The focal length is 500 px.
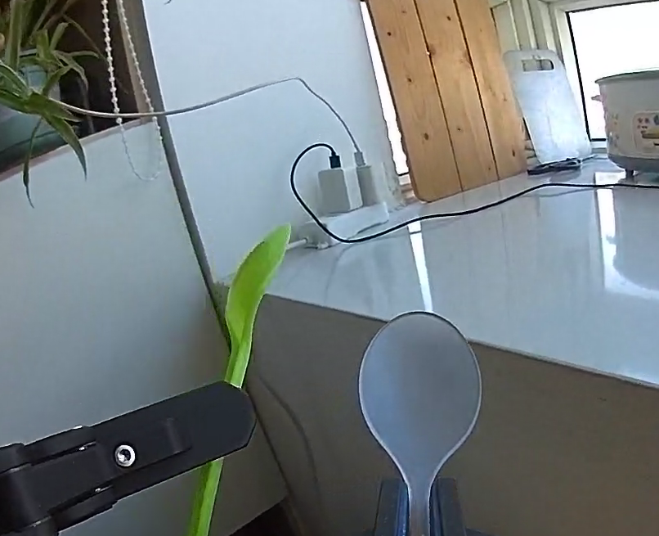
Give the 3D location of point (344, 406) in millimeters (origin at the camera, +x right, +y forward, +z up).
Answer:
(11, 393, -110)

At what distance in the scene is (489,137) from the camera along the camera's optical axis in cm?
76.1

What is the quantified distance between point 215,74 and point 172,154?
0.104 metres

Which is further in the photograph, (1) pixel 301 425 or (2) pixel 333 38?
(2) pixel 333 38

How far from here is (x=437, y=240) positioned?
485 mm

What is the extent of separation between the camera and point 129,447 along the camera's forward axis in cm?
10.1

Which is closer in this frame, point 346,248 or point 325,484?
point 325,484

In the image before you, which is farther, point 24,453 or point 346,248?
point 346,248

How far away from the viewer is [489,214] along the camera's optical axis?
0.543 meters

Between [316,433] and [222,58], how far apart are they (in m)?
0.424

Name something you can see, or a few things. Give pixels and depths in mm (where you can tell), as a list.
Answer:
- green spoon (239,356)
- translucent white spoon (419,384): 132 mm
- wooden board (437,65): 698 mm
- plant (3,91)

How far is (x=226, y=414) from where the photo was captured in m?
0.126

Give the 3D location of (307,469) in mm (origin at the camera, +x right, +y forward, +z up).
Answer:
(-29, 523, -218)

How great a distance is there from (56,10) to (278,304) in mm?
415

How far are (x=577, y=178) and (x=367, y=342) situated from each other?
503 mm

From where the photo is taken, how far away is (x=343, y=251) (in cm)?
52.7

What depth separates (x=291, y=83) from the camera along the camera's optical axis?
0.594 meters

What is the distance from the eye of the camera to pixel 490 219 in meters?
0.514
